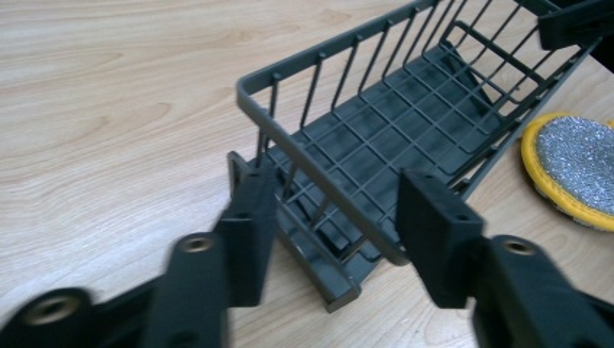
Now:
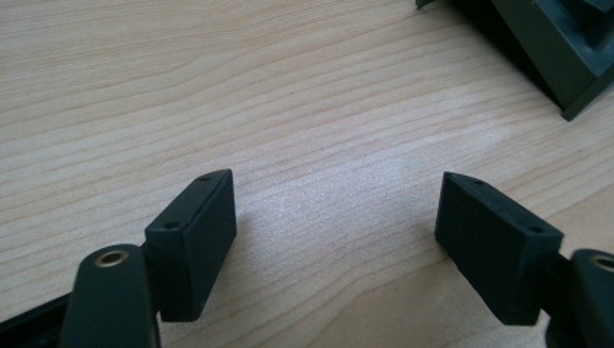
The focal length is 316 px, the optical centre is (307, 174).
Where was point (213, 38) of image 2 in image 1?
[35, 256]
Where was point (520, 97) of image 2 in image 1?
[300, 293]
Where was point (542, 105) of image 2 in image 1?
[314, 298]
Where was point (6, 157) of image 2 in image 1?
out of view
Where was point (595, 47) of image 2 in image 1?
[341, 273]
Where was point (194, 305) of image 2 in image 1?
on the gripper
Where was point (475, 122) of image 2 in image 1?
[263, 324]
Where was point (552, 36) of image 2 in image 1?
[310, 263]
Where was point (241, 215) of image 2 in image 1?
out of view
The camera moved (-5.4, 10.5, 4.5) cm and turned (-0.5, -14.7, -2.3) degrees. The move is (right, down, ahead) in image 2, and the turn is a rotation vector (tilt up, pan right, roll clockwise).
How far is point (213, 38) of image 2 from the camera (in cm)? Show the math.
In image 1: (35, 256)
Lens distortion: small
Corrected for the turn = (35, 256) rotated by (0.5, 14.7, 2.3) degrees = (151, 233)
Parallax in y = 233 - 38 = 195 px
Pixels from centre = 233 - 174 = 59 px
Depth = (focal length × move down - pixels from centre × move ahead) / parallax = (316 × 10.5 - 59 × 4.5) / 195 = (3318 - 265.5) / 195 = 3052.5 / 195 = 15.7 cm
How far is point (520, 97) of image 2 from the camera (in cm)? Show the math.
In image 1: (300, 293)
Lens distortion: small
Corrected for the turn = (300, 293) rotated by (0.5, 14.7, 2.3) degrees = (377, 294)
Parallax in y = 294 - 97 = 197 px
Pixels from centre = 294 - 174 = 120 px
Depth = (focal length × move down - pixels from centre × move ahead) / parallax = (316 × 10.5 - 120 × 4.5) / 197 = (3318 - 540) / 197 = 2778 / 197 = 14.1 cm
